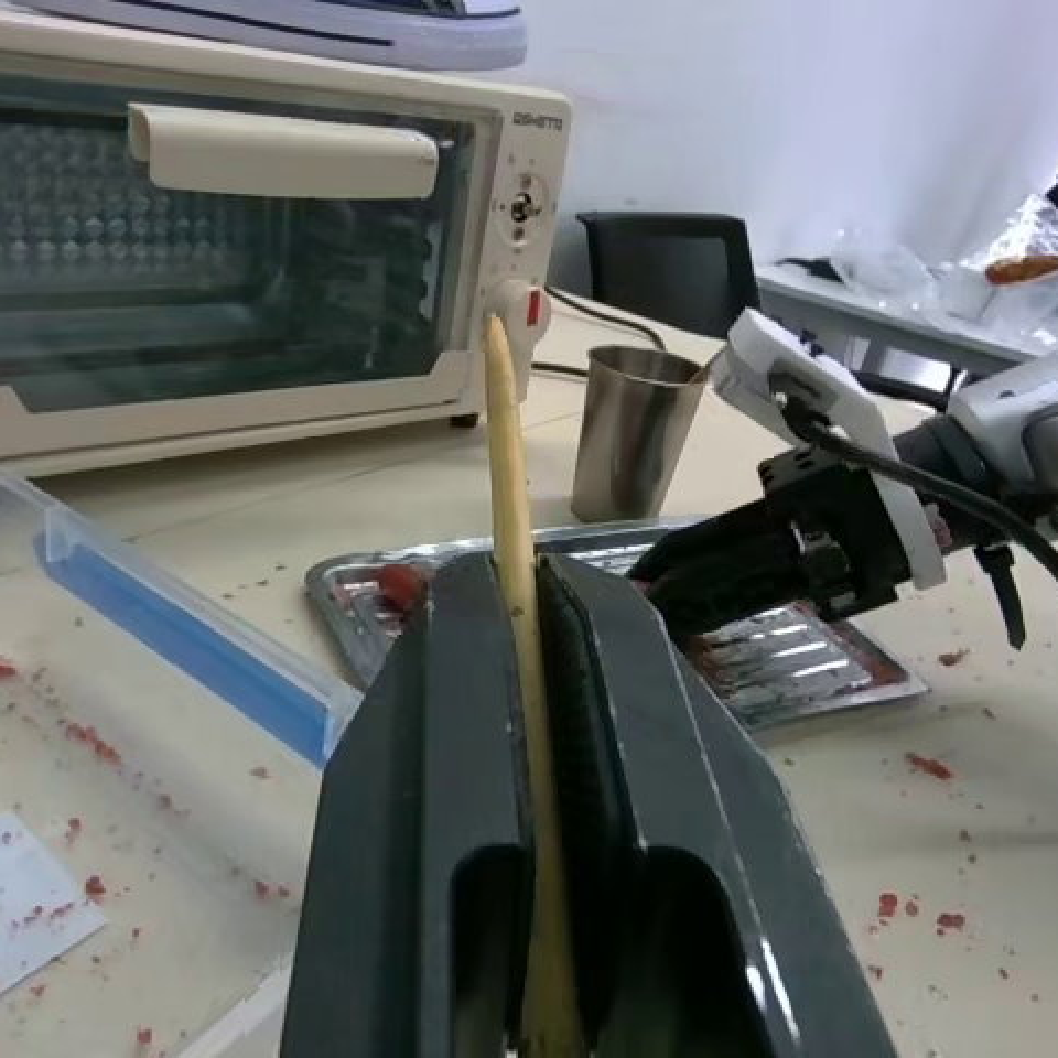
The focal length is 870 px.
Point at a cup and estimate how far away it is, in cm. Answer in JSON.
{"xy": [644, 391], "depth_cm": 43.0}
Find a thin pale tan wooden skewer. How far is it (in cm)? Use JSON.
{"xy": [556, 1026], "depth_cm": 6.6}
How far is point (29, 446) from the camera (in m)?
0.35
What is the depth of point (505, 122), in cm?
42.5
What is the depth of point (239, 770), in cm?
25.9
